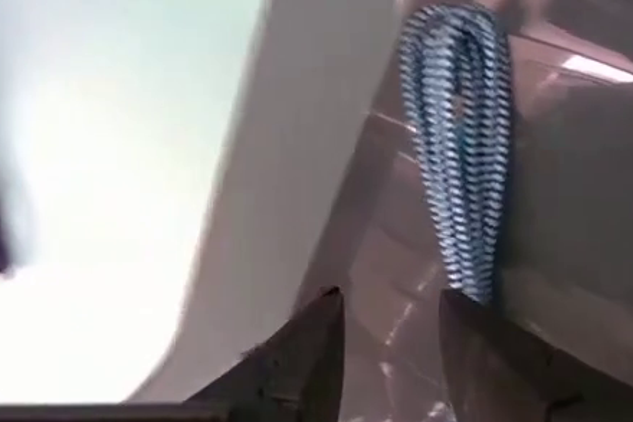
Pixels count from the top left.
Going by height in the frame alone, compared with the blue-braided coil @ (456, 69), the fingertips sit lower.
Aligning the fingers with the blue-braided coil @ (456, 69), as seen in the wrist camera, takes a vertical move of 52 mm up.
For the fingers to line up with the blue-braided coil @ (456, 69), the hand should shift 19 mm to the right.
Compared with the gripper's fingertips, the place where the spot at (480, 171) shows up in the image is higher.
